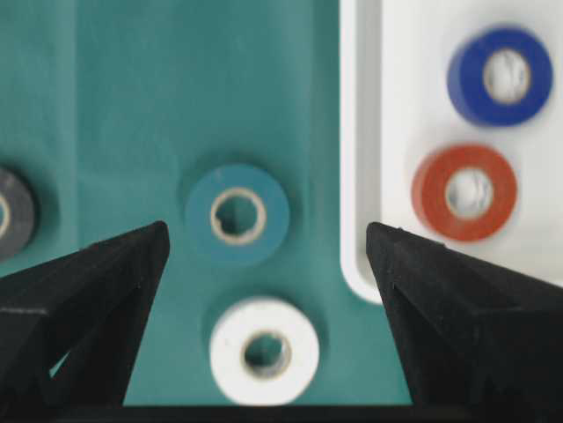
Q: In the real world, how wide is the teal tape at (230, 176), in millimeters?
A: Approximately 69 millimeters.
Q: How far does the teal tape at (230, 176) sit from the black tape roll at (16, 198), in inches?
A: Approximately 5.3 inches.
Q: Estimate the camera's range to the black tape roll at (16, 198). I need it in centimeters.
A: Approximately 35.4 centimeters.
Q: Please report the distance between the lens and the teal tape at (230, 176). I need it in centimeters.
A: Approximately 37.9 centimeters.
